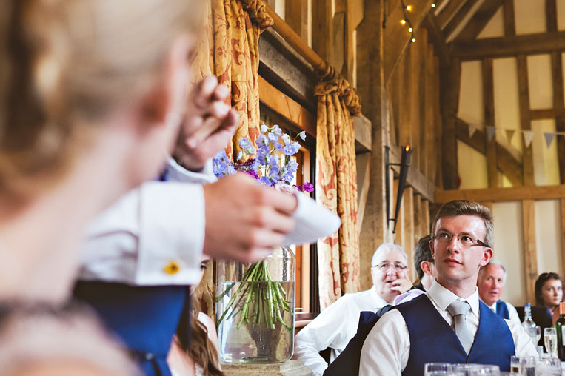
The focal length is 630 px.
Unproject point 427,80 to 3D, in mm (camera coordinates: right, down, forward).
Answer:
(1980, -1470, 8513)

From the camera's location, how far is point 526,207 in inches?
331

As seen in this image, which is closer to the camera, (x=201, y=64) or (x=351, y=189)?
(x=201, y=64)

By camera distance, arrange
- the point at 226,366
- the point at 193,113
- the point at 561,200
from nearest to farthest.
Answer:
the point at 193,113
the point at 226,366
the point at 561,200

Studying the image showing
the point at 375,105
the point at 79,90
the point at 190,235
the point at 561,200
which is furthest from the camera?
the point at 561,200

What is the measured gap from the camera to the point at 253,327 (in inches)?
78.9

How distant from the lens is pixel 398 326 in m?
2.04

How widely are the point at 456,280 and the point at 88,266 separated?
186cm

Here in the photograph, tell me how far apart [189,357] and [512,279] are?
25.9 ft

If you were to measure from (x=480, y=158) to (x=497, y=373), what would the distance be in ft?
27.2

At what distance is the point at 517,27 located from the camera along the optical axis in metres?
9.15

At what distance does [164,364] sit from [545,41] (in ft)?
30.9

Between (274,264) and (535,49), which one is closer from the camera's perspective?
(274,264)

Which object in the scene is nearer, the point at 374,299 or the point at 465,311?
the point at 465,311

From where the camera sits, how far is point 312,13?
488 cm

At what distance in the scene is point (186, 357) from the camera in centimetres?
139

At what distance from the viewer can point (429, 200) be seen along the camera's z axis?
843 cm

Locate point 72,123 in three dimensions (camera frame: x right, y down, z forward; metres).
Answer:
(-0.09, -0.03, 0.28)

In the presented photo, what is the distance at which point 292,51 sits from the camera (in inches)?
152

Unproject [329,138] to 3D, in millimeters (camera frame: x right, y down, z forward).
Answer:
(328, -341, 4335)

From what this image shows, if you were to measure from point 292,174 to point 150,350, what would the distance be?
159cm

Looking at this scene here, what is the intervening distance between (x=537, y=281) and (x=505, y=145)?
12.0 ft

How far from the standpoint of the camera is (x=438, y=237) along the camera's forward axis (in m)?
2.33
